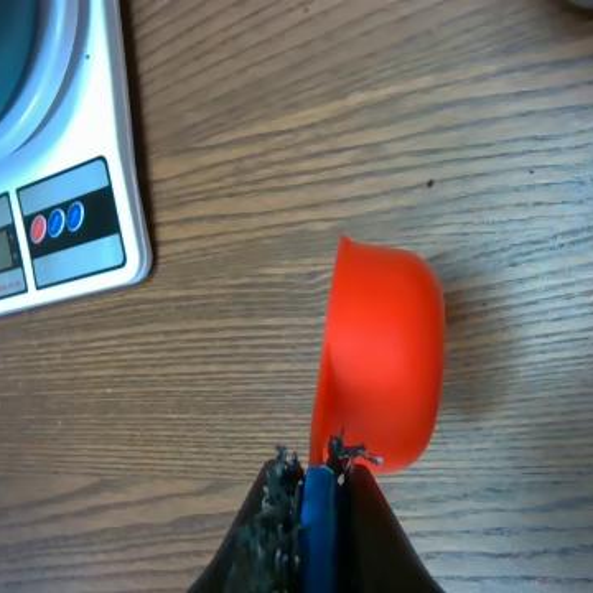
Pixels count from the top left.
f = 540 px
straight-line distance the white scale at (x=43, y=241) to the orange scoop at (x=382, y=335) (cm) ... 22.5
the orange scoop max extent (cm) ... 5.6
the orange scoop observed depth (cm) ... 13.3
